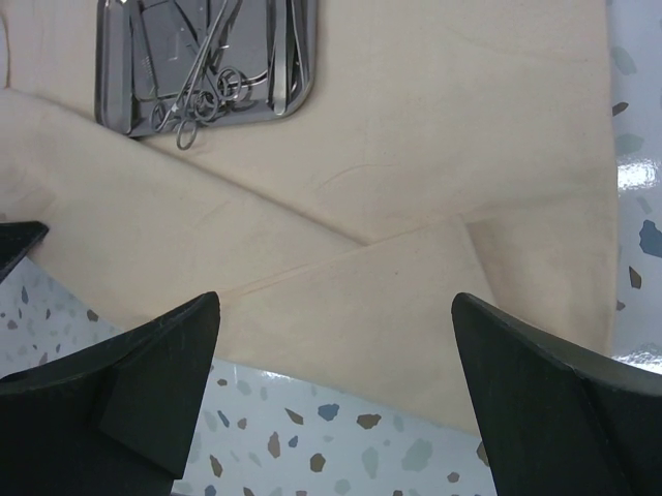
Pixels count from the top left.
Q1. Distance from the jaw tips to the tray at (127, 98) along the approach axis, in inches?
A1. 11.3in

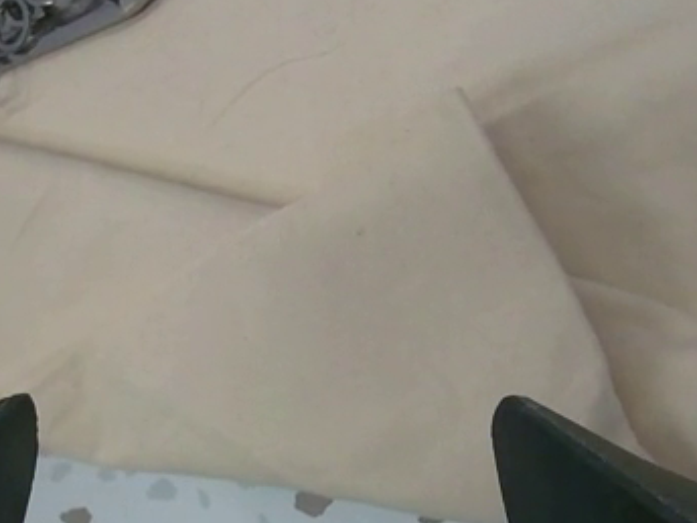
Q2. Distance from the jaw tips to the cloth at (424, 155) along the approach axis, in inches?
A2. 4.9in

